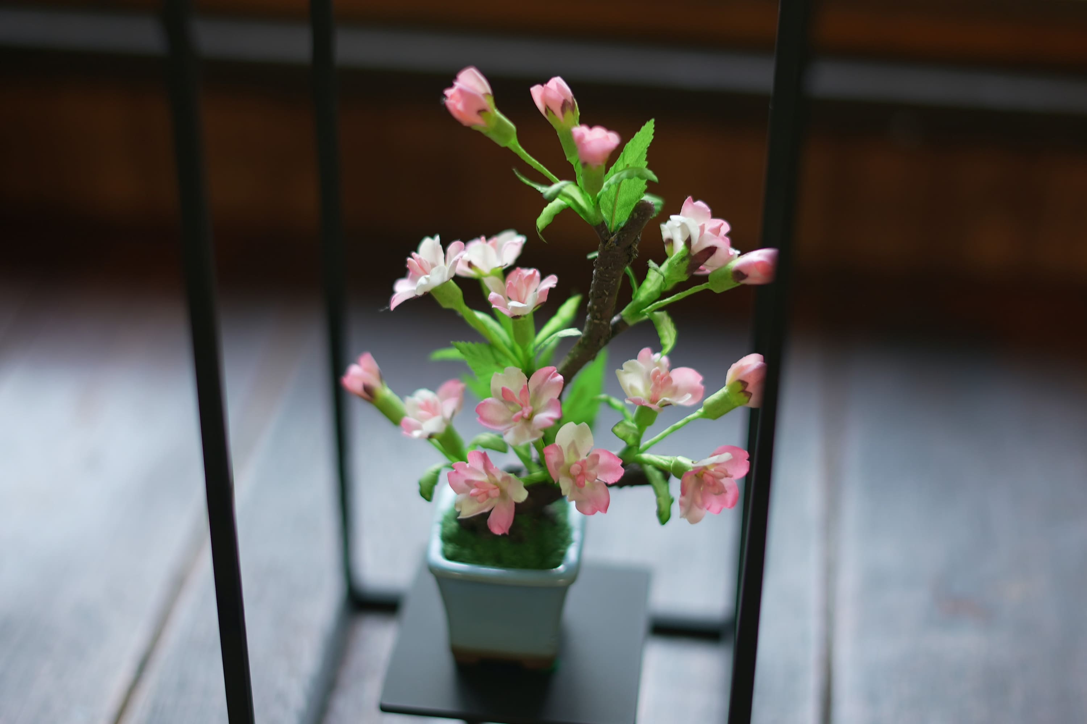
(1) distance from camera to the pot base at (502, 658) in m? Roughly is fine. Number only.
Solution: 0.64
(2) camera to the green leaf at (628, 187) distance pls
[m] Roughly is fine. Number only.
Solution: 0.57
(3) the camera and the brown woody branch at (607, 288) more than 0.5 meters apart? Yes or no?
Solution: Yes
